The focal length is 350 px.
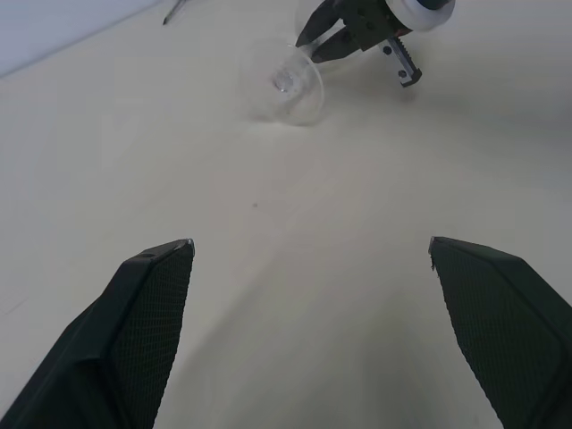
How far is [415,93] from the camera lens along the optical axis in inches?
10.93

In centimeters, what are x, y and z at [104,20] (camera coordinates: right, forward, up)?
(-27.0, 51.5, 29.3)

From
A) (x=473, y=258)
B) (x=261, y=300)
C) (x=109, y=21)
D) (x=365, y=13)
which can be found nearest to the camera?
(x=473, y=258)

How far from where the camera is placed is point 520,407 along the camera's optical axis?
0.217ft

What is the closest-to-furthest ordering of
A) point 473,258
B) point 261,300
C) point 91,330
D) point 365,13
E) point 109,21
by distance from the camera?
point 91,330, point 473,258, point 261,300, point 365,13, point 109,21

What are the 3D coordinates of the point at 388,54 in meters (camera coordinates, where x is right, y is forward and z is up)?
(0.078, 0.265, 0.124)

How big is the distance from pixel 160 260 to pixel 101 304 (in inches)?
0.67

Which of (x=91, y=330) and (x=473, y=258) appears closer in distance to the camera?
(x=91, y=330)

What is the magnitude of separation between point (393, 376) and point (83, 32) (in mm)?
594

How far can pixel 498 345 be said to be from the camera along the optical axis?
2.84 inches

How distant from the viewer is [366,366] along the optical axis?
0.484 feet

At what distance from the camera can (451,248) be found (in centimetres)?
9.1

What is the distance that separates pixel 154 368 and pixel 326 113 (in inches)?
9.68

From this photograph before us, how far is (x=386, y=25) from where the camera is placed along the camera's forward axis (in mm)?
242

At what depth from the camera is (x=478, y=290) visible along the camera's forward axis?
0.259 ft

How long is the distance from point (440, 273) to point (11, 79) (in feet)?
1.843

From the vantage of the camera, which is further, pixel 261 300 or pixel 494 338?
pixel 261 300

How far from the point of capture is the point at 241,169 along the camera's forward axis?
0.255 meters

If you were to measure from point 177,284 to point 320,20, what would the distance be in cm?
26.4

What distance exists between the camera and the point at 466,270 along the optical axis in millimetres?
84

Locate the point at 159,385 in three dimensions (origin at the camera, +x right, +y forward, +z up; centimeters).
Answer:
(-2.7, 7.5, -3.6)

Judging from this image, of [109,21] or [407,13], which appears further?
[109,21]
